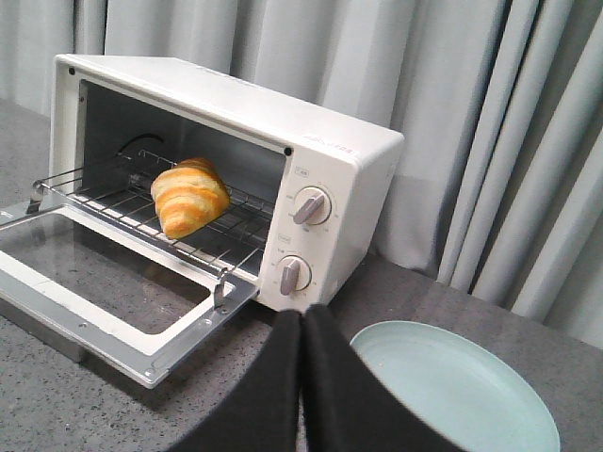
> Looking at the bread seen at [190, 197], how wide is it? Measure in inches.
3.1 inches
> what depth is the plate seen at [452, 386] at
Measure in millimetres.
482 millimetres
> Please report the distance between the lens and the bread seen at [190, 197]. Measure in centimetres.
48.9 centimetres
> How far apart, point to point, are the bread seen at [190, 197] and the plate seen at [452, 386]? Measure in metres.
0.338 metres
